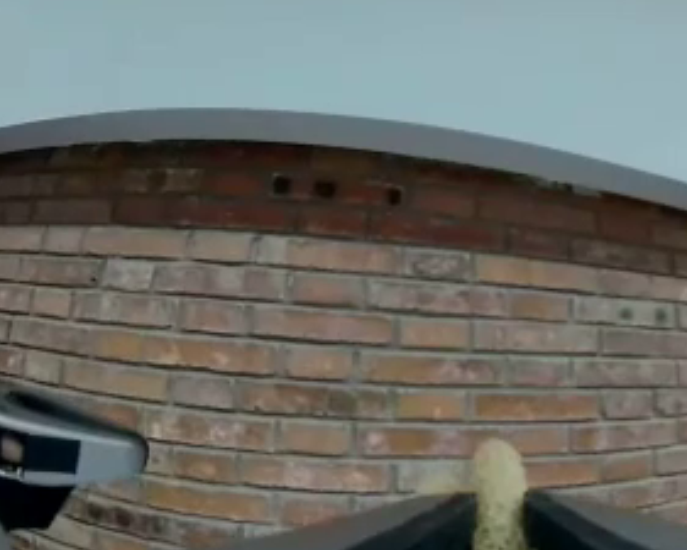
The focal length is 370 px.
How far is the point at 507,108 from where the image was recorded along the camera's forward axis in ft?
1.67

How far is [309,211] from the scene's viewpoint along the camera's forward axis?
658 millimetres

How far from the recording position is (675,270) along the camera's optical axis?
539 mm

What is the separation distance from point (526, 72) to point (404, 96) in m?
0.21

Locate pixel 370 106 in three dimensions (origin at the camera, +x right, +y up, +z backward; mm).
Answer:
(27, 243, -532)

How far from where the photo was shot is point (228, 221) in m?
0.67

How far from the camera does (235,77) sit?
1.879ft

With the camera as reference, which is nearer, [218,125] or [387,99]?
[387,99]

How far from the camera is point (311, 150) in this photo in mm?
683

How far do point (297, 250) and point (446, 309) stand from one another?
0.865ft

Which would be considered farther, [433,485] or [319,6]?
[319,6]

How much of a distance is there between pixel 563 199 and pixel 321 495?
671mm

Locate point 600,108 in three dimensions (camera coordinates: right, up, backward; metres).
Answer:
(0.401, 0.298, -0.493)

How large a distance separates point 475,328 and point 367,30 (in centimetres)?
52.1

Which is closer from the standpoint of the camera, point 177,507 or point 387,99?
point 387,99

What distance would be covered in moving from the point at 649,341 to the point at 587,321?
0.14m

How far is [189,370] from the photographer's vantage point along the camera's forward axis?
0.63 meters

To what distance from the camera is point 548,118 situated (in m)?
0.50

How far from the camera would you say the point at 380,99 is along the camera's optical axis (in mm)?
533

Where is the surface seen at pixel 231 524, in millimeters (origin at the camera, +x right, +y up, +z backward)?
(-210, -386, -559)

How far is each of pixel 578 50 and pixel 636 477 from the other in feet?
2.68
